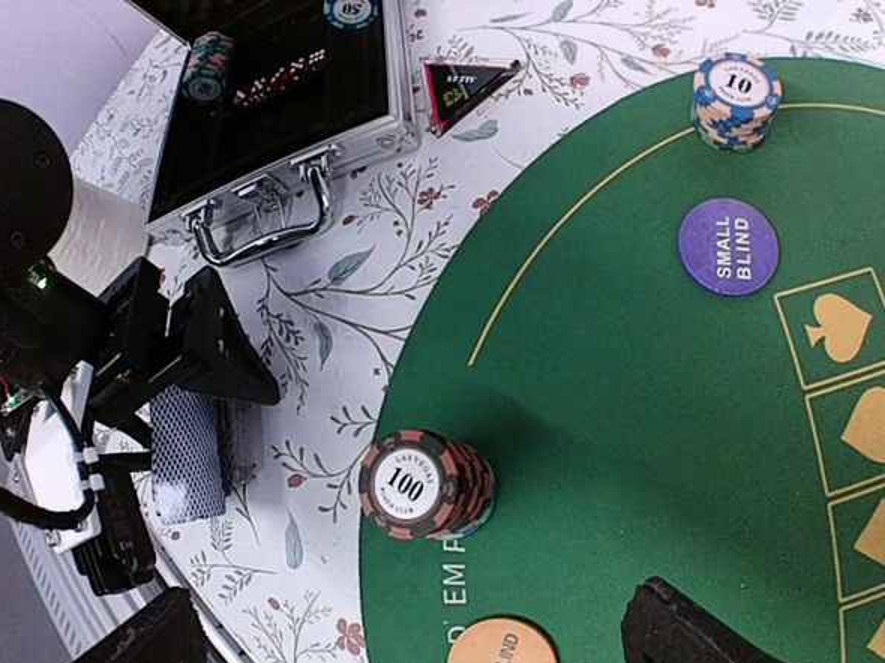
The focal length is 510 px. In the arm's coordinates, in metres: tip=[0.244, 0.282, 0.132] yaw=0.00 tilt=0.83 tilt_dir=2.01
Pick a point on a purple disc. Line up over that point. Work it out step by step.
Purple disc: at (726, 239)
Where the gripper would land: (535, 555)
Error right in the image ~ 0.100 m
Error up in the image ~ 0.125 m
Image right, in the arm's axes = (cos(yaw), sin(yaw)) = (cos(0.00), sin(0.00)) = (1.000, 0.000)
Image up, in the arm's axes = (-sin(yaw), cos(yaw)) = (0.000, 1.000)
Move = error right * image right + error up * image up = 0.100 * (1.000, 0.000) + 0.125 * (0.000, 1.000) = (0.100, 0.125) m
Target = tip + move = (0.244, 0.282) + (0.100, 0.125) = (0.344, 0.407) m
Distance to move = sqrt(0.100**2 + 0.125**2) = 0.160 m
Lined up to begin with (within 0.02 m)? 0.160 >= 0.02, so no
